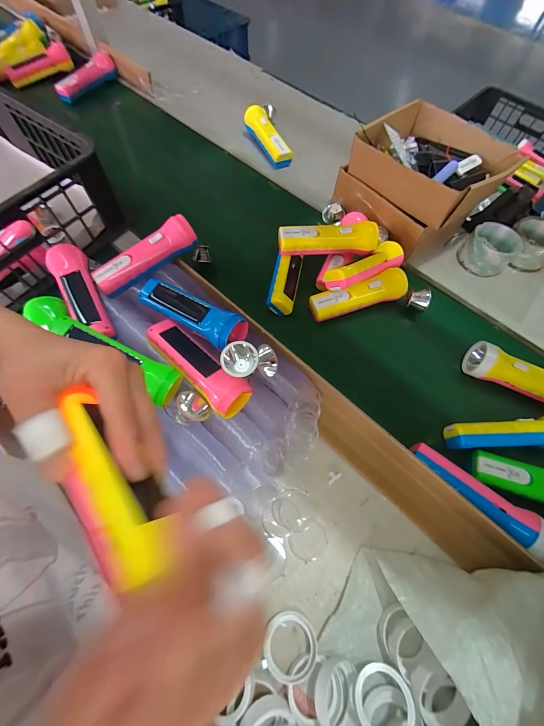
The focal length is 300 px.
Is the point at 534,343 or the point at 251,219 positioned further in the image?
the point at 251,219

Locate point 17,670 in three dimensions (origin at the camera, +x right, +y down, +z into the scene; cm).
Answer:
(-13.5, 16.3, 15.7)

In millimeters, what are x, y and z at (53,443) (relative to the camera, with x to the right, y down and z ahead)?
(-121, 44, 165)

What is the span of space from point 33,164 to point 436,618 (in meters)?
0.994

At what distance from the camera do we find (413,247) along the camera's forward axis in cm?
53.3

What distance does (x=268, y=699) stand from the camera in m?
0.280

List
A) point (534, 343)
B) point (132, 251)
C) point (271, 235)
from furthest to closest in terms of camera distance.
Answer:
point (271, 235)
point (534, 343)
point (132, 251)

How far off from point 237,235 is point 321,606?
24.27 inches

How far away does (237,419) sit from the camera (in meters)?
0.394

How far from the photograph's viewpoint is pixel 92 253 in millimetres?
536

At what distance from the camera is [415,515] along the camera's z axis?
37.1cm

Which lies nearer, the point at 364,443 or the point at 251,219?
the point at 364,443

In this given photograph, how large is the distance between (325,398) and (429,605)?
23.4 centimetres

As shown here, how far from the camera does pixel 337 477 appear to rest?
15.07 inches

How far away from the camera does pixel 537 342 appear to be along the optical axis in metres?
0.499

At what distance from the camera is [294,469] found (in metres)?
0.387

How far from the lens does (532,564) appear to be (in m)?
0.318

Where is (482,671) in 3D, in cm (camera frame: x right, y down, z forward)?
(17.6, 25.8, 25.1)

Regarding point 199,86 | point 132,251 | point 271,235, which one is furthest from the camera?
point 199,86

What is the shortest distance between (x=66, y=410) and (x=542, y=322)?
685 mm

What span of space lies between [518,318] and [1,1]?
175.0cm

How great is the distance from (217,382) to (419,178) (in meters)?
0.433

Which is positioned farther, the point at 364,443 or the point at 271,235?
the point at 271,235
